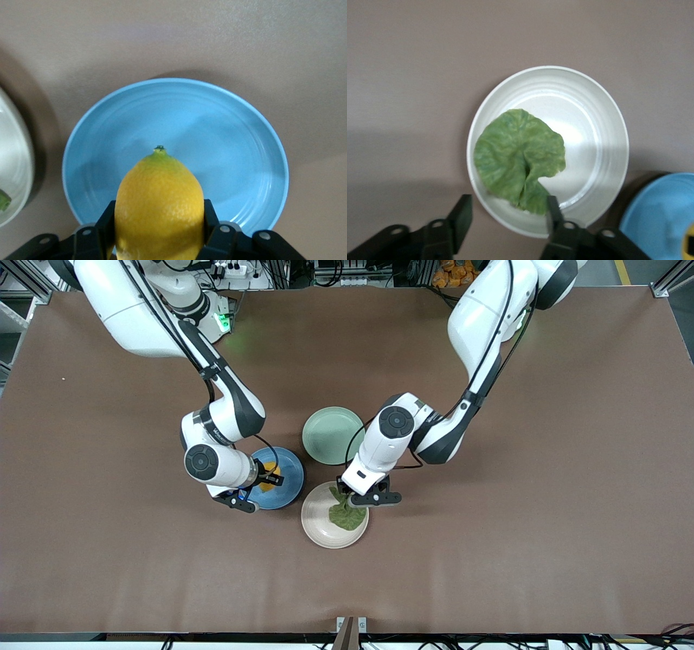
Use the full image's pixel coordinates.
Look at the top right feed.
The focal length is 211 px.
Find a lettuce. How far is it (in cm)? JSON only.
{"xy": [518, 157], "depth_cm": 24.0}
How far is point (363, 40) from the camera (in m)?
0.219
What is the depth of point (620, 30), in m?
0.288
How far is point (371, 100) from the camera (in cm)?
22.0
